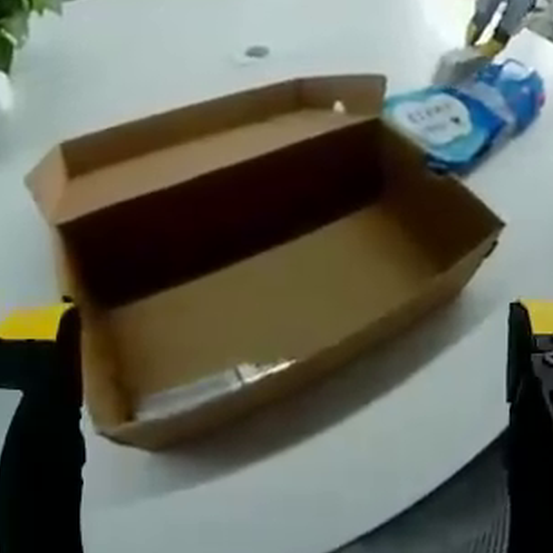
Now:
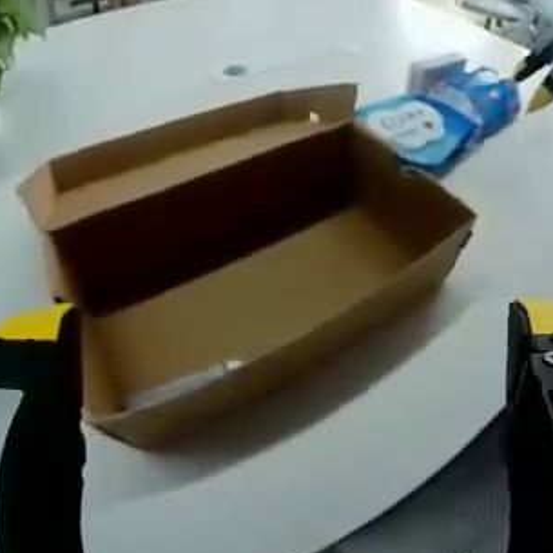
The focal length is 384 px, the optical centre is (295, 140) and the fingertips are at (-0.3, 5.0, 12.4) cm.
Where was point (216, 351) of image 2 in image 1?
[230, 353]
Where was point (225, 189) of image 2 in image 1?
[245, 182]
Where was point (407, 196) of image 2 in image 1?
[433, 197]
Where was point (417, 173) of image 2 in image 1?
[443, 171]
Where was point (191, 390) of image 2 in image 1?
[204, 405]
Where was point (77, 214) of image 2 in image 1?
[87, 207]
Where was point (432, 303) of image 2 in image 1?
[452, 310]
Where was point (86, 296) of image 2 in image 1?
[93, 291]
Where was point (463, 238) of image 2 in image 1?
[489, 247]
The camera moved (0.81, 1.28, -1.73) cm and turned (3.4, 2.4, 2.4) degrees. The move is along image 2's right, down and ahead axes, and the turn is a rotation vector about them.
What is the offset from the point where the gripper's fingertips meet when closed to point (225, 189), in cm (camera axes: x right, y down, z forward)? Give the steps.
Same point in image 1: (245, 182)
Lens distortion: small
With the camera's turn undone = (245, 182) rotated by (-3.4, -2.4, -2.4) degrees = (230, 208)
Parallax in y = 208 - 189 = 19 px
Pixels from centre = 208 - 140 = 68 px
Depth = (focal length · move down - pixels from centre · move ahead) / parallax = (384 · 1.28 - 68 · (-1.73)) / 19 = (491.52 - (-117.64)) / 19 = 609.16 / 19 = 32.1 cm
Right of the camera = (x - centre x) · depth / focal length = (225 - 295) · 32.1 / 384 = -5.9 cm
Down from the camera = (y - centre y) · depth / focal length = (189 - 140) · 32.1 / 384 = 4.1 cm
From the fingertips = (right, down, depth) - fingertips = (-5.9, 4.1, 32.1) - (-0.3, 5.0, 12.4) = (-5.6, -0.9, 19.7) cm
Would the fingertips close on that exact spot? no
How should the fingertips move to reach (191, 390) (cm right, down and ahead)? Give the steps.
Same point in image 1: (204, 405)
Lens distortion: too large to triangulate
Depth by eye ≈ 16.2 cm
Right of the camera ≈ -5.4 cm
Down from the camera ≈ 13.0 cm
From the fingertips = (right, down, depth) - fingertips = (-5.4, 13.0, 16.2) - (-0.3, 5.0, 12.4) = (-5.1, 8.0, 3.8) cm
Would the fingertips close on that exact spot? no
